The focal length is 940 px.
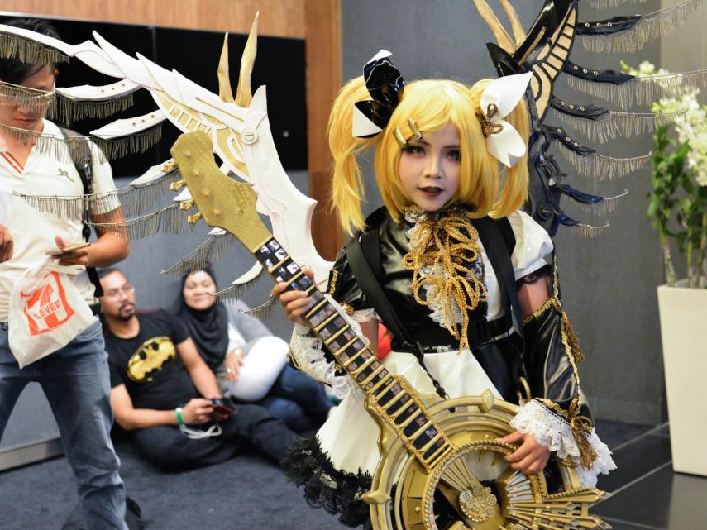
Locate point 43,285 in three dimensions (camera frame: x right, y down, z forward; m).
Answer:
(-0.78, 0.05, 2.37)

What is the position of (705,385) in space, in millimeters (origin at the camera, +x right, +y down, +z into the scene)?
(1332, 456, 3565)

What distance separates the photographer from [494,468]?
1.74 m

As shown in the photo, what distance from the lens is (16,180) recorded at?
2432 mm

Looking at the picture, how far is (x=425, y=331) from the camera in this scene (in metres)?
1.88

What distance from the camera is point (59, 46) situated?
1.75 metres

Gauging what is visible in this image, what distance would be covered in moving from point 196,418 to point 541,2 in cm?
214

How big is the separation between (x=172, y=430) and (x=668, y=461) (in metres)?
2.03

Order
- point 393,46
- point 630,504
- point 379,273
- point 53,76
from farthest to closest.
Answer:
point 393,46, point 630,504, point 53,76, point 379,273

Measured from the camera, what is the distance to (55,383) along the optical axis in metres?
2.45

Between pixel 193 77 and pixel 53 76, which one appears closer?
pixel 53 76

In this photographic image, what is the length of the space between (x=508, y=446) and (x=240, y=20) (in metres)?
3.40

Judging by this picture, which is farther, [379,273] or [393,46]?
[393,46]

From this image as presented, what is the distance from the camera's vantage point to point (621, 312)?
4208 millimetres

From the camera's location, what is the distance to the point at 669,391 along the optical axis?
12.0 feet

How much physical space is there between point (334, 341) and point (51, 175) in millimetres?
1094

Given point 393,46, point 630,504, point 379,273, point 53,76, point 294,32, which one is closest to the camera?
point 379,273

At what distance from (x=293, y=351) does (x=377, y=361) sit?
0.60 ft

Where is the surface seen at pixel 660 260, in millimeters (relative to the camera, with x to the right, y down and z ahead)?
(1337, -18, 4110)

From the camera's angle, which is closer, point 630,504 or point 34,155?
point 34,155

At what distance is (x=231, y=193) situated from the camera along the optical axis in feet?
5.69

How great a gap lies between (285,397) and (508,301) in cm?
260

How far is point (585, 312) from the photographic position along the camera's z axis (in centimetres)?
424
